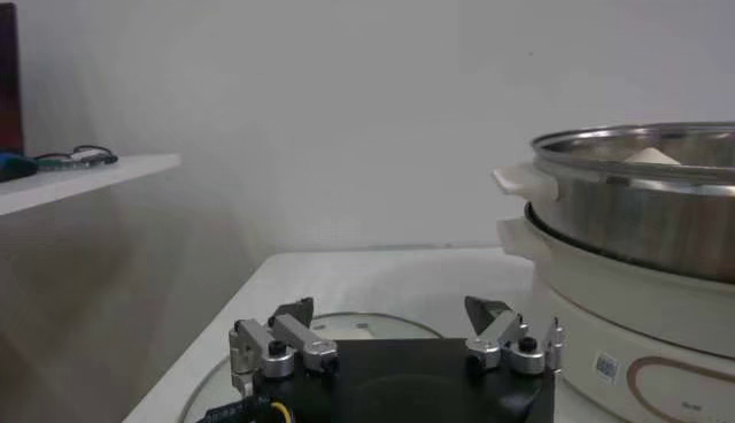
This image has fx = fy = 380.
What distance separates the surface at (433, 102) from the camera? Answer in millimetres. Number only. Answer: 634
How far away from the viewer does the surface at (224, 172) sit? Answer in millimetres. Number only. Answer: 704
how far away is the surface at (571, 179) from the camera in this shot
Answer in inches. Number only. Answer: 11.9
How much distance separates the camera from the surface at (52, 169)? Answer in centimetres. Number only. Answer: 52.5
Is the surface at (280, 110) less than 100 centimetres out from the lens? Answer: Yes.
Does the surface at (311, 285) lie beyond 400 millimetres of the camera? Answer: Yes.
